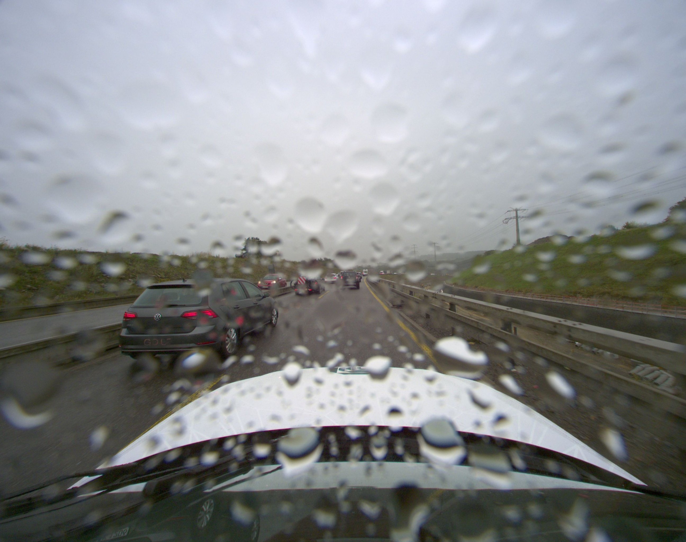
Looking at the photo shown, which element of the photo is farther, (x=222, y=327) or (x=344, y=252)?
(x=344, y=252)

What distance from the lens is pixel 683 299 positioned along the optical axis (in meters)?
34.5

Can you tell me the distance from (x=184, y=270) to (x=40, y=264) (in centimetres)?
1475

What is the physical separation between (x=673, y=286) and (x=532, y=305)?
24643 mm

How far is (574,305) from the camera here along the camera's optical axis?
48.3 meters

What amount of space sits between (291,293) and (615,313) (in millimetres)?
50500

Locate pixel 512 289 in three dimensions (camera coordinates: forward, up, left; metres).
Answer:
(77.62, -6.11, -49.82)

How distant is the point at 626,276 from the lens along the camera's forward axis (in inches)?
1846

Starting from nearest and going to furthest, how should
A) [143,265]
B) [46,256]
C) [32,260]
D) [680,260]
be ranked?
[32,260] < [46,256] < [143,265] < [680,260]

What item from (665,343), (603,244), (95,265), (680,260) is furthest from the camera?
(603,244)

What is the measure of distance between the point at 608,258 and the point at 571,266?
8.67 meters

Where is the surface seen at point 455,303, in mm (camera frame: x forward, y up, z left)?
(5466, -709, -2283)

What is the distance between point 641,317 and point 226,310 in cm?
5427

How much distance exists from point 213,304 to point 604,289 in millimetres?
66098

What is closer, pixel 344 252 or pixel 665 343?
pixel 344 252

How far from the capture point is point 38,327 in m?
8.01

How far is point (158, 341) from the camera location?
146 inches

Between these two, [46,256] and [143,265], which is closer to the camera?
[46,256]

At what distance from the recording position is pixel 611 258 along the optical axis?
5600cm

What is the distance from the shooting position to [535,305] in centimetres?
6064

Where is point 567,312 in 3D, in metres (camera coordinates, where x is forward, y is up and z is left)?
(50.07, -8.20, -42.74)

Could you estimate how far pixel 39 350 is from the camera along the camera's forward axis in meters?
4.16

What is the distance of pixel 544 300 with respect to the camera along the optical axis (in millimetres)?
57637
